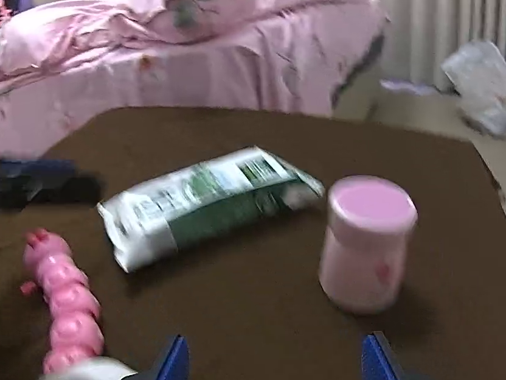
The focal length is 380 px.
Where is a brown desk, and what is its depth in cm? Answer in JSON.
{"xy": [457, 216], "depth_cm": 31.1}
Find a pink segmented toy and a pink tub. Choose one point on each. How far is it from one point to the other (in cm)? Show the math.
Pink segmented toy: pixel (65, 301), depth ≈ 20.7 cm
Pink tub: pixel (366, 246), depth ≈ 20.4 cm
Gap in the image plane ≈ 18.4 cm
Depth gap = 20.7 − 20.4 = 0.3 cm
Distance = √(gap in the image plane² + depth gap²) = √(18.4² + 0.3²) = 18.4 cm
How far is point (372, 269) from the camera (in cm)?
21.2
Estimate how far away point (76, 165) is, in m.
0.389
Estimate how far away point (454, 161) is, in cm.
39.4
